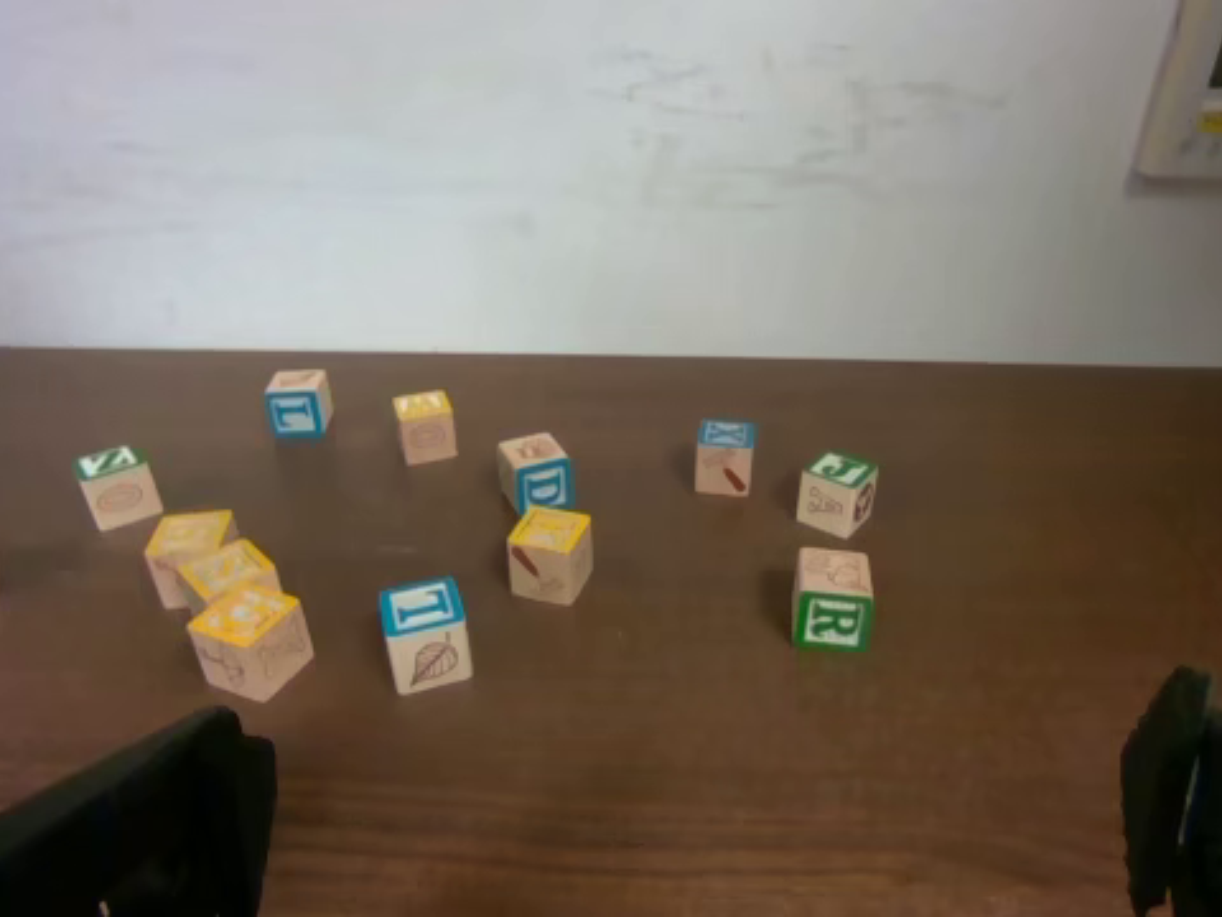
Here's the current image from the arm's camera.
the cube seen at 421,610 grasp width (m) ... 0.03
